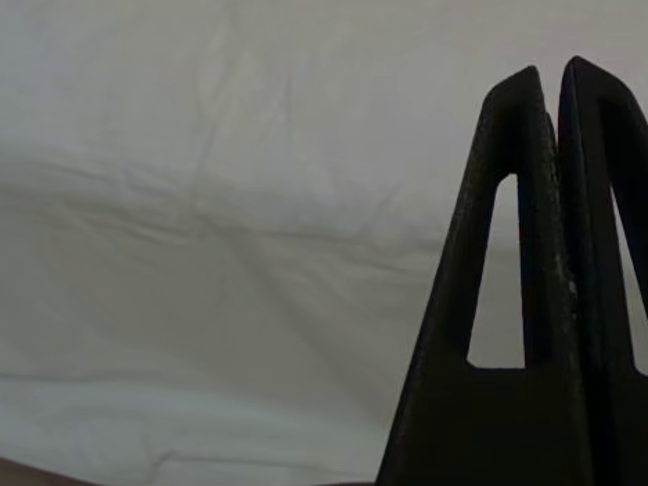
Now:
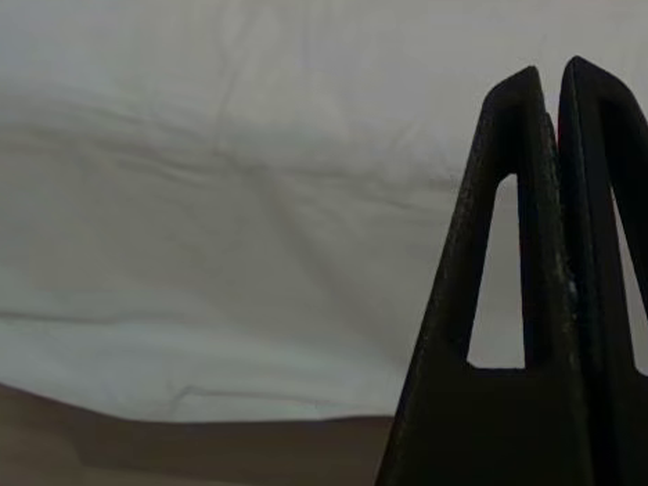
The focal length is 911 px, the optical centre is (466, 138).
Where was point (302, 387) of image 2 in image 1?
[289, 451]
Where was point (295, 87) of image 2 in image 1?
[278, 143]
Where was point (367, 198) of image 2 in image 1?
[355, 261]
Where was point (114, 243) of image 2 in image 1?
[88, 302]
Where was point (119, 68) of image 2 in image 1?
[90, 122]
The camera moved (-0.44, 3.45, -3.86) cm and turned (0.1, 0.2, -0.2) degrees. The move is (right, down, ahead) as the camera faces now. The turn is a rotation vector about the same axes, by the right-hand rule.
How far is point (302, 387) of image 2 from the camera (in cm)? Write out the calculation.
Same point in image 1: (289, 451)
Lens distortion: small
Without the rotation = (289, 451) rotated by (-0.1, -0.2, 0.2) degrees = (284, 452)
Parallax in y = 452 - 387 = 65 px
Pixels from centre = 452 - 138 = 314 px
Depth = (focal length * move down - pixels from centre * move ahead) / parallax = (911 * 3.45 - 314 * (-3.86)) / 65 = (3142.95 - (-1212.04)) / 65 = 4354.99 / 65 = 67.0 cm
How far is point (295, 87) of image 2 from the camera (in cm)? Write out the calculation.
Same point in image 1: (278, 143)
Lens distortion: small
Without the rotation = (278, 143) rotated by (-0.1, -0.2, 0.2) degrees = (275, 144)
Parallax in y = 144 - 87 = 57 px
Pixels from centre = 144 - 138 = 6 px
Depth = (focal length * move down - pixels from centre * move ahead) / parallax = (911 * 3.45 - 6 * (-3.86)) / 57 = (3142.95 - (-23.16)) / 57 = 3166.11 / 57 = 55.5 cm
